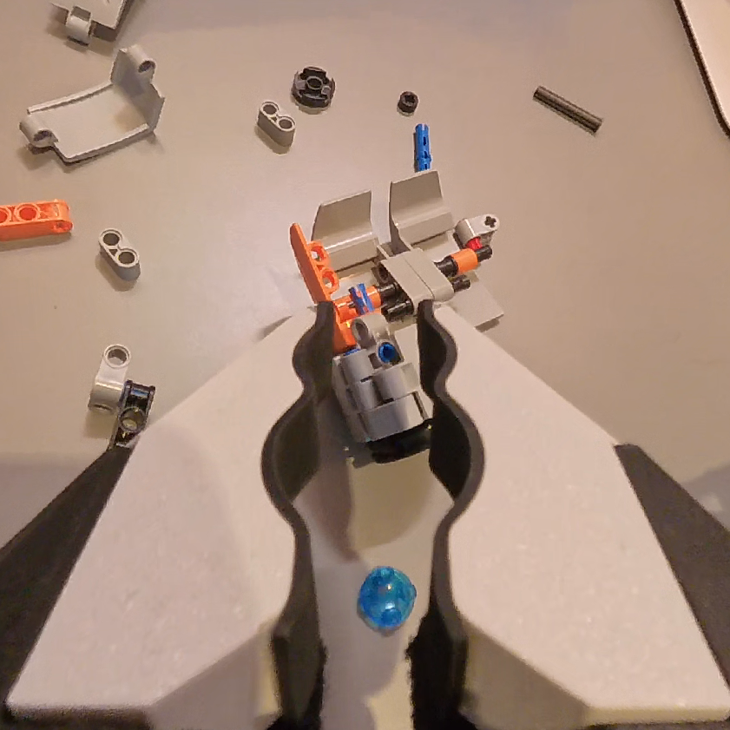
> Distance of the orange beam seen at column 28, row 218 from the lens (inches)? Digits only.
8.6
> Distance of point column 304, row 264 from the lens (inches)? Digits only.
8.2
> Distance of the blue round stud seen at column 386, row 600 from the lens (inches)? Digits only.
7.6
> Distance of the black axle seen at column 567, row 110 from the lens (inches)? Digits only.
11.7
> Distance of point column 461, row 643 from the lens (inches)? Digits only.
2.8
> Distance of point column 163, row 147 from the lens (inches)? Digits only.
9.7
